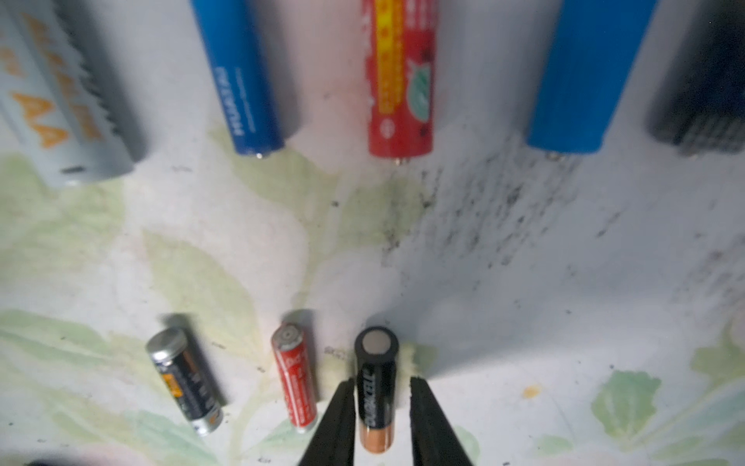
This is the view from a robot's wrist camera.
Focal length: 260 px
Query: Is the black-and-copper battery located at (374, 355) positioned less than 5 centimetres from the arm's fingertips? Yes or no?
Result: Yes
